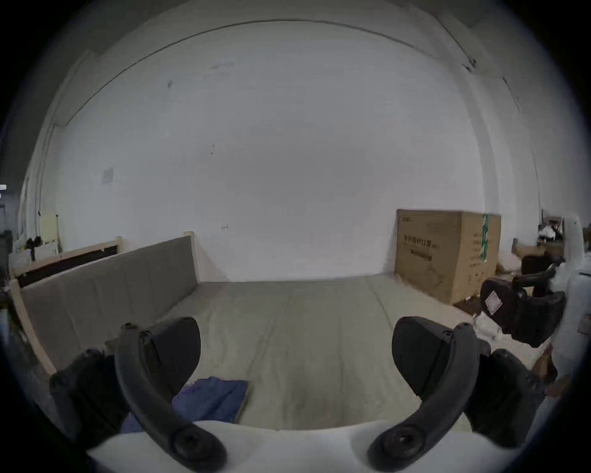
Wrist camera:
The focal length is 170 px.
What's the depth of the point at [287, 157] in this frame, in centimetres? 109.5 centimetres
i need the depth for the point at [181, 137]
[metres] 1.012 metres
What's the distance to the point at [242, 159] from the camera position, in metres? 1.079 metres
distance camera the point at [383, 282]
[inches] 41.6 inches
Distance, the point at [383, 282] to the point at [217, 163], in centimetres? 139.6 centimetres
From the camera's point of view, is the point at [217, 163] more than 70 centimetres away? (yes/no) Yes
